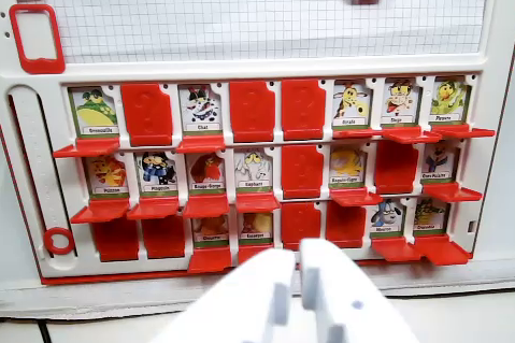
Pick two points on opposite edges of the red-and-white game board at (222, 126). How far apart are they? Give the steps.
Physical size ≈ 31.2 cm
Edge pixels: (0, 126), (495, 126)
Size in pixels = 495 − 0 = 495 px
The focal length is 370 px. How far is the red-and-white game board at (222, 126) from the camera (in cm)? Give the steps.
Depth = focal length × physical size / size in pixels = 370 × 31.2 / 495 = 23.3 cm
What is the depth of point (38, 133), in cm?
22.9
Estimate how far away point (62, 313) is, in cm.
26.8
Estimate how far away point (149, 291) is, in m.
0.272
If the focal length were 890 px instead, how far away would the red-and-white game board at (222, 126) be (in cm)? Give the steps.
Depth = focal length × physical size / size in pixels = 890 × 31.2 / 495 = 56.1 cm
